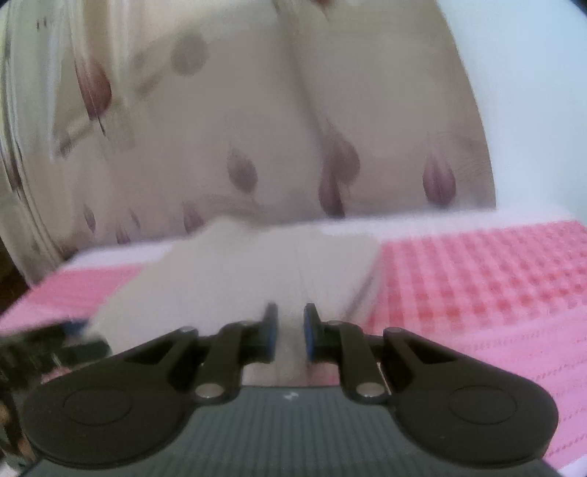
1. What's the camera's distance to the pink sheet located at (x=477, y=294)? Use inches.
9 inches
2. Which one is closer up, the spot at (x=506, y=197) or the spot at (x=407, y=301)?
The spot at (x=407, y=301)
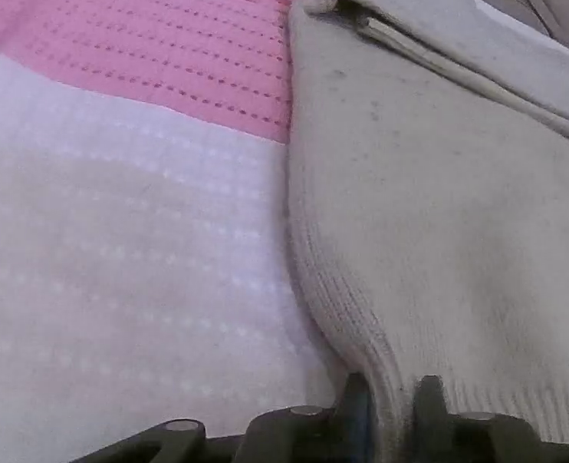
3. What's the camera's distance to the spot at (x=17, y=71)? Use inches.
8 inches
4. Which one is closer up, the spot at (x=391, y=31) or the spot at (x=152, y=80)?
The spot at (x=152, y=80)
